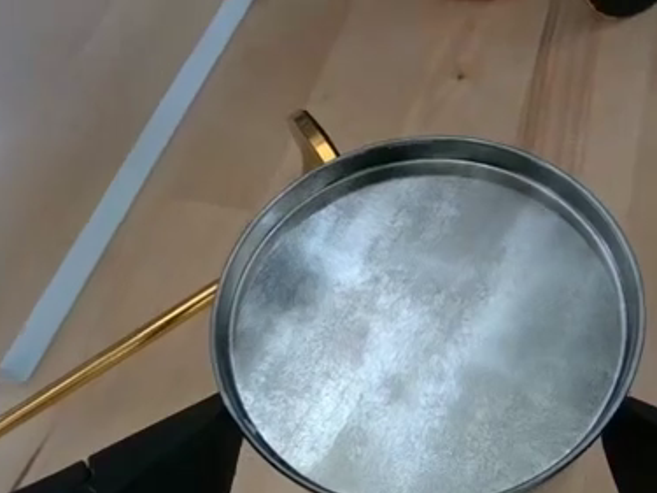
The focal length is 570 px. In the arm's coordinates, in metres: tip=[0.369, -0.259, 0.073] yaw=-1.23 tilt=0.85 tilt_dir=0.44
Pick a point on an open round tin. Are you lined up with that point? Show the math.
Open round tin: pixel (428, 332)
Spot straight below the gripper: (420, 418)
Gap right in the picture ≈ 0.002 m
Gap up in the picture ≈ 0.009 m
Picture right, in the arm's axes = (cos(yaw), sin(yaw)) = (cos(-1.23), sin(-1.23)) = (0.334, -0.942)
Picture up, in the arm's axes = (-sin(yaw), cos(yaw)) = (0.942, 0.334)
Move = gap right · picture right + gap up · picture up = 0.002 · (0.334, -0.942) + 0.009 · (0.942, 0.334) = (0.009, 0.001) m
Target = tip + move = (0.369, -0.259) + (0.009, 0.001) = (0.378, -0.258) m
Distance to move = √(0.009² + 0.001²) = 0.009 m
Lined up (within 0.02 m)? 0.009 < 0.02, so yes
